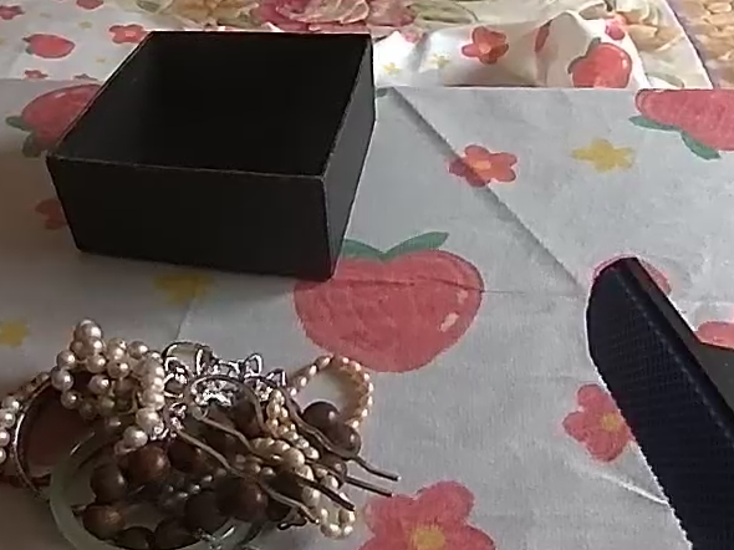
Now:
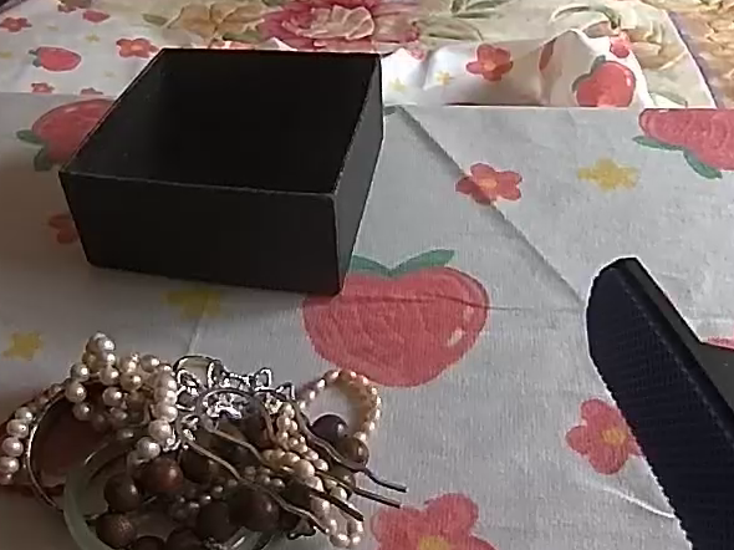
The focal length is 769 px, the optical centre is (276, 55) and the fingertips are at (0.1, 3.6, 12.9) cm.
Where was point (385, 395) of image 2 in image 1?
[377, 381]
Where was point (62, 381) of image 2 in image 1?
[49, 369]
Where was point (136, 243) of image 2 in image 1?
[124, 227]
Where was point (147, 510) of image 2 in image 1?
[135, 500]
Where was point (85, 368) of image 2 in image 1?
[72, 356]
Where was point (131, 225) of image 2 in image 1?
[119, 210]
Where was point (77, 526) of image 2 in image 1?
[64, 517]
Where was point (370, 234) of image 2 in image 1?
[362, 217]
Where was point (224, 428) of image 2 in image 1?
[213, 416]
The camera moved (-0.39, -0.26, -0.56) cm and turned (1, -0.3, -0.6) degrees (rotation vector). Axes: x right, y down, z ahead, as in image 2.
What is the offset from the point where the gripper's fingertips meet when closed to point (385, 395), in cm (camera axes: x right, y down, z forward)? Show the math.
In image 1: (377, 381)
Lens distortion: too large to triangulate
Depth ≈ 27.2 cm
Right of the camera ≈ 4.2 cm
Down from the camera ≈ 13.1 cm
From the fingertips = (right, down, depth) - fingertips = (4.2, 13.1, 27.2) - (0.1, 3.6, 12.9) = (4.1, 9.5, 14.3) cm
Would the fingertips close on that exact spot? no
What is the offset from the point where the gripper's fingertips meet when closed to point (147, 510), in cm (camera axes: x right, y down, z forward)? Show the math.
In image 1: (135, 500)
Lens distortion: too large to triangulate
Depth ≈ 21.8 cm
Right of the camera ≈ -4.2 cm
Down from the camera ≈ 15.0 cm
From the fingertips = (right, down, depth) - fingertips = (-4.2, 15.0, 21.8) - (0.1, 3.6, 12.9) = (-4.3, 11.4, 8.9) cm
Would the fingertips close on that exact spot? no
